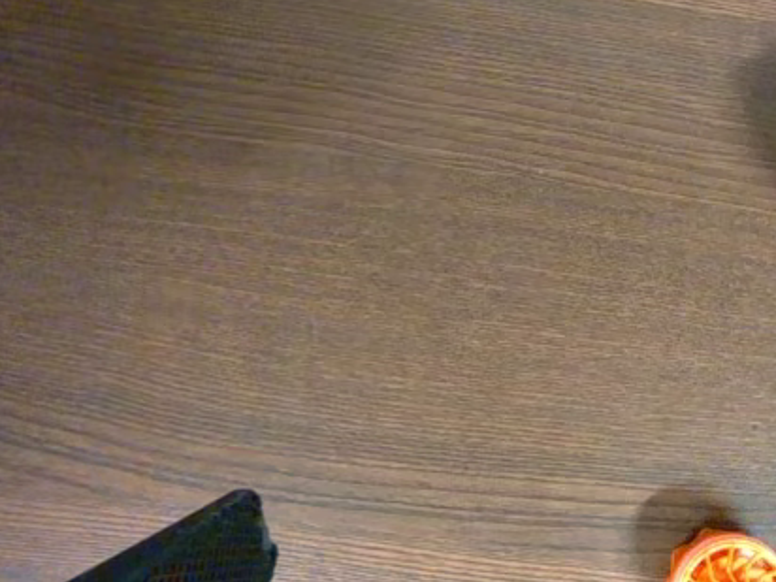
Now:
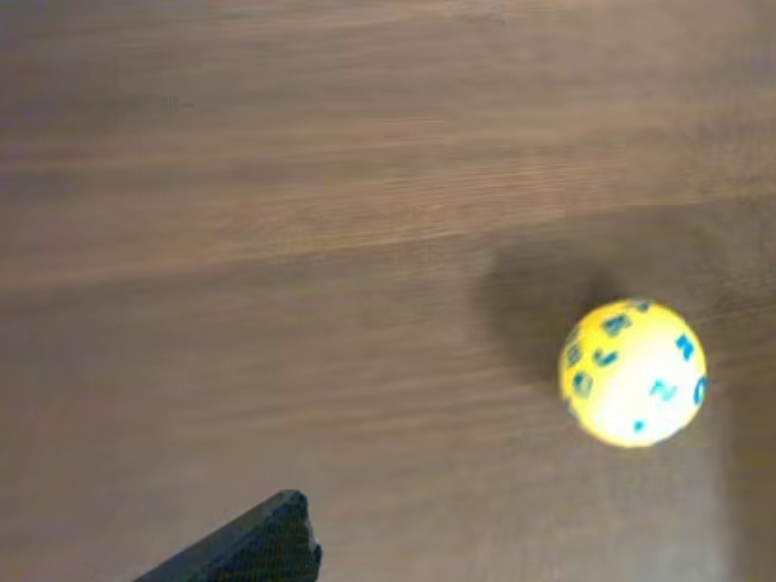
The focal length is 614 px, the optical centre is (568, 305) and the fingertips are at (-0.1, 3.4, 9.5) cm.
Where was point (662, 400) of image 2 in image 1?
out of view
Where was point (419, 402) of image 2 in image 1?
[661, 152]
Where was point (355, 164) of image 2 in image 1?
out of view
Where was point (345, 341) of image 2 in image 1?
[603, 78]
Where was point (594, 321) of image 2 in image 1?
out of view
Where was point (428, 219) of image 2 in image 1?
out of view
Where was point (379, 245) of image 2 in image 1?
[657, 4]
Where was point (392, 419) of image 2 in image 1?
[633, 159]
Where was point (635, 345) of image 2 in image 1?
out of view
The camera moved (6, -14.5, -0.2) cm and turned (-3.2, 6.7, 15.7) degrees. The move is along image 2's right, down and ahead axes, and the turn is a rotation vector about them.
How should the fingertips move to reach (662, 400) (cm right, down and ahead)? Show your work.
Same point in image 1: out of view, so can't triangulate
Depth ≈ 25.7 cm
Right of the camera = (x − centre x) × depth / focal length = (662 − 568) × 25.7 / 614 = 3.9 cm
Down from the camera = (y − centre y) × depth / focal length = (400 − 305) × 25.7 / 614 = 4.0 cm
From the fingertips = (right, down, depth) − fingertips = (3.9, 4.0, 25.7) − (-0.1, 3.4, 9.5) = (4.0, 0.6, 16.2) cm
Between the fingers? no
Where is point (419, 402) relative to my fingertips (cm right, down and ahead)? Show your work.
Same point in image 1: (661, 152)
Lens distortion: small
Corrected for the turn = (661, 152) rotated by (3.2, -6.7, -15.7) degrees = (540, 107)
Disparity in y = 107 − 402 = -295 px
Pixels from centre = 107 − 305 = -198 px
Depth = (focal length × move down − pixels from centre × move ahead) / disparity = (614 × (-14.5) − (-198) × (-0.2)) / (-295) = (-8903 − 39.6) / (-295) = -8942.6 / (-295) = 30.3 cm
Right of the camera = (x − centre x) × depth / focal length = (419 − 568) × 30.3 / 614 = -7.4 cm
Down from the camera = (y − centre y) × depth / focal length = (402 − 305) × 30.3 / 614 = 4.8 cm
From the fingertips = (right, down, depth) − fingertips = (-7.4, 4.8, 30.3) − (-0.1, 3.4, 9.5) = (-7.3, 1.4, 20.8) cm
Between the fingers? no
